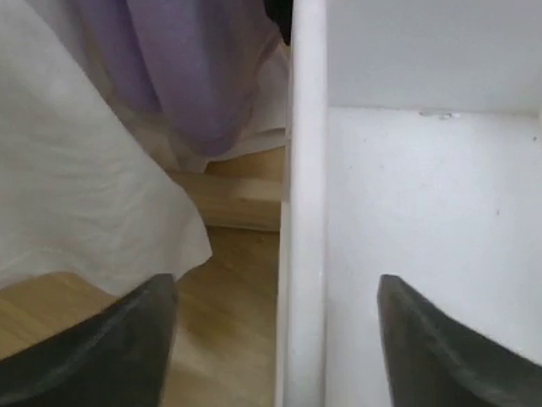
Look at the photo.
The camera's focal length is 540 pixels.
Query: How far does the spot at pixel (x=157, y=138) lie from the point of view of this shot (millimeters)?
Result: 339 mm
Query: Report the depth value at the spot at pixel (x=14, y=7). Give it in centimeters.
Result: 13.3 cm
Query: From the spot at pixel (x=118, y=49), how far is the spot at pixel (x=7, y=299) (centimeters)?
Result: 22.7 cm
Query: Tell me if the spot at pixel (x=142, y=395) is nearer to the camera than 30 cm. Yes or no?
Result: yes
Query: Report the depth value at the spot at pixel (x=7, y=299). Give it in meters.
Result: 0.385 m
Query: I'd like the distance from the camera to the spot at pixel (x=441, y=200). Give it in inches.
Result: 7.4 in
